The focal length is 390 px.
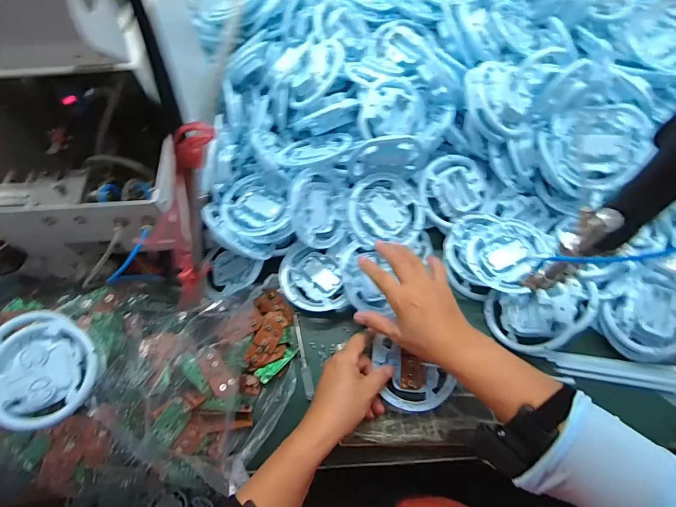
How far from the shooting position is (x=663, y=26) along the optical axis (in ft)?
1.87

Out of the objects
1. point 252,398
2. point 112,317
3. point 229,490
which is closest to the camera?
point 229,490

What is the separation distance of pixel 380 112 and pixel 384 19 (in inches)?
8.66

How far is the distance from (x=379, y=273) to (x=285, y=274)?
146mm

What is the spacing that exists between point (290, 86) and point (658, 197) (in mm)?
447

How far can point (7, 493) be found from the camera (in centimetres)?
41.9

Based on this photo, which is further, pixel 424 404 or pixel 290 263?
pixel 290 263

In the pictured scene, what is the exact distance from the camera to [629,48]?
56.9 centimetres

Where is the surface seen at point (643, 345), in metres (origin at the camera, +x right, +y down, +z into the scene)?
(0.386, 0.116, 0.495)

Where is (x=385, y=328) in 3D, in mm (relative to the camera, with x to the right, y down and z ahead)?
(53, 85, 437)

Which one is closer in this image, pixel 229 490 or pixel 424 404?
pixel 229 490

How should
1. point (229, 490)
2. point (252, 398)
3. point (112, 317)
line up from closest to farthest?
point (229, 490)
point (112, 317)
point (252, 398)

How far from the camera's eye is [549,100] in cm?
52.7

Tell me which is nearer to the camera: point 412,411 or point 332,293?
point 412,411

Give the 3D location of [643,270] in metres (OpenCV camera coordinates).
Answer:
(0.393, 0.022, 0.506)

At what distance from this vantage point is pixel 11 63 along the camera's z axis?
1.157 feet

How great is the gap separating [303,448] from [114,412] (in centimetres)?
20.7

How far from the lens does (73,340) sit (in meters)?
0.41

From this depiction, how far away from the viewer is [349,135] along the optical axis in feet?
1.77

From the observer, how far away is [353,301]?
19.53 inches

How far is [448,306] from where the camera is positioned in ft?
1.38

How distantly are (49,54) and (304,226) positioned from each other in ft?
1.00

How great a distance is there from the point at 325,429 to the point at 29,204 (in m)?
0.39
